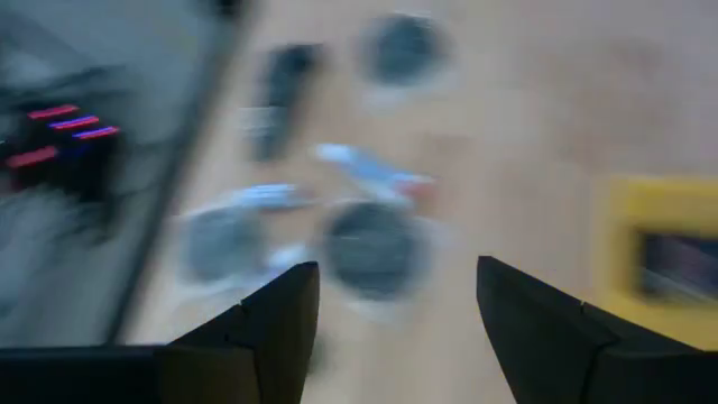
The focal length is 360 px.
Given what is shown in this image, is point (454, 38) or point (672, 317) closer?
point (672, 317)

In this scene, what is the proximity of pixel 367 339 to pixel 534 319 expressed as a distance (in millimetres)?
237

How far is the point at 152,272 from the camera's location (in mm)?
438

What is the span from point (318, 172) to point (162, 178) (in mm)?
230

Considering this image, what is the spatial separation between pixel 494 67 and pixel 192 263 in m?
0.359

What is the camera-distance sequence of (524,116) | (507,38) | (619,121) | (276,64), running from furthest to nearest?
(276,64), (507,38), (524,116), (619,121)

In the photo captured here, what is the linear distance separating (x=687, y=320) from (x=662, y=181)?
0.289ft

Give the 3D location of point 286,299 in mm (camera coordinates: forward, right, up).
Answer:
(78, -16, -20)

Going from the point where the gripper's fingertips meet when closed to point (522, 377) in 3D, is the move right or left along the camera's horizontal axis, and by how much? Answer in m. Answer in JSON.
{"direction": "right", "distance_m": 0.026}

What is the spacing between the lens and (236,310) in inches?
2.86

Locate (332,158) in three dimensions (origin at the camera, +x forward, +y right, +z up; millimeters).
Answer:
(368, -29, 47)

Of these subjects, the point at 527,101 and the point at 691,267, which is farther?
the point at 527,101

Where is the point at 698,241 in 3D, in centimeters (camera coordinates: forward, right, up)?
(22.0, 20.6, -2.2)

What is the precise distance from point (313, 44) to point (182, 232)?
0.889ft

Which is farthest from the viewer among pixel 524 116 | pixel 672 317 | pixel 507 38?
pixel 507 38

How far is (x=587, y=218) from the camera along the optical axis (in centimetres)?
25.1

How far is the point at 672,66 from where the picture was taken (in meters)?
0.257

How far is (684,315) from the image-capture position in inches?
8.35

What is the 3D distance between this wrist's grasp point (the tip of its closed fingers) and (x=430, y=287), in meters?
0.187

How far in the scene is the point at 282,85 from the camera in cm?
38.9

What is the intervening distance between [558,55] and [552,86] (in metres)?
0.030

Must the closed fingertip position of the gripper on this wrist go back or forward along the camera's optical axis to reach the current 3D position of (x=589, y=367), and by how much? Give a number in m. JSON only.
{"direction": "back", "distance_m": 0.049}

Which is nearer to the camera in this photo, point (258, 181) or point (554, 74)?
point (554, 74)

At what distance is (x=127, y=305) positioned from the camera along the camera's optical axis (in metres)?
0.432

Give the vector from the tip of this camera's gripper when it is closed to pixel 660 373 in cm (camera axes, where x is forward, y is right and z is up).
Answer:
(-6.2, 2.9, -0.3)

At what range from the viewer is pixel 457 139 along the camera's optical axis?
0.313 m

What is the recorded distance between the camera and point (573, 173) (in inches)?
10.38
